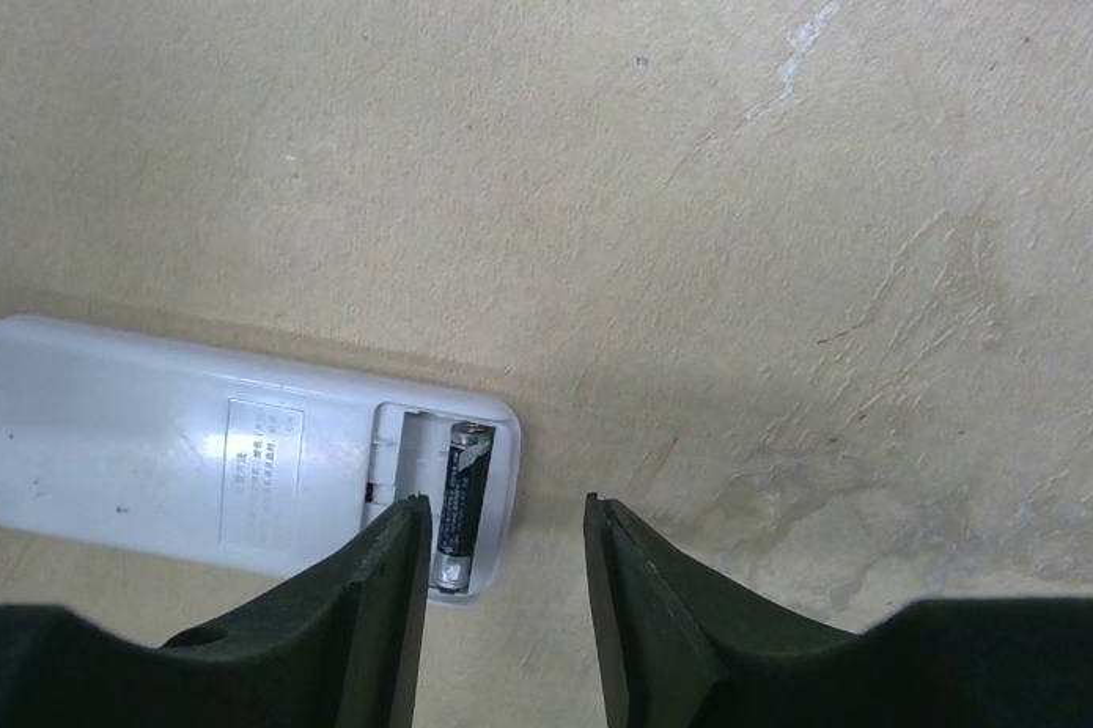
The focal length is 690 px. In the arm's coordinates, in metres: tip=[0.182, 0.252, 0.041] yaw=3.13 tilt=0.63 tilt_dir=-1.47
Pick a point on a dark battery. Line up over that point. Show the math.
Dark battery: pixel (469, 436)
Spot straight below the gripper: (515, 481)
Gap right in the picture ≈ -0.010 m
Gap up in the picture ≈ 0.012 m
Picture right, in the arm's axes = (cos(yaw), sin(yaw)) = (cos(3.13), sin(3.13)) = (-1.000, 0.012)
Picture up, in the arm's axes = (-sin(yaw), cos(yaw)) = (-0.012, -1.000)
Move = gap right × picture right + gap up × picture up = -0.010 × (-1.000, 0.012) + 0.012 × (-0.012, -1.000) = (0.010, -0.012) m
New position = tip + move = (0.182, 0.252) + (0.010, -0.012) = (0.192, 0.240) m
Distance to move = √(0.010² + (-0.012)²) = 0.016 m
Already lined up (within 0.02 m)? 0.016 < 0.02, so yes
